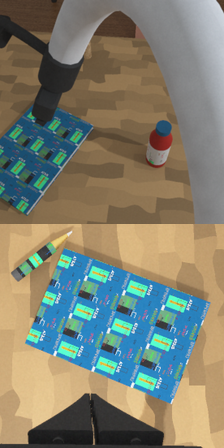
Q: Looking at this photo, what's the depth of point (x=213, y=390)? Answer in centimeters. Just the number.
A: 38.1
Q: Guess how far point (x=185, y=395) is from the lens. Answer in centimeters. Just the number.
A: 37.6
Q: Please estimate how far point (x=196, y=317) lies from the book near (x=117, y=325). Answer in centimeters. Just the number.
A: 12.3
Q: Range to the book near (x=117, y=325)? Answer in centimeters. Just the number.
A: 36.1
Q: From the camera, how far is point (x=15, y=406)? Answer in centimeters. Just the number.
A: 34.9
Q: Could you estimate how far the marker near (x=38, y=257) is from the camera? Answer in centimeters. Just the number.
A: 35.3
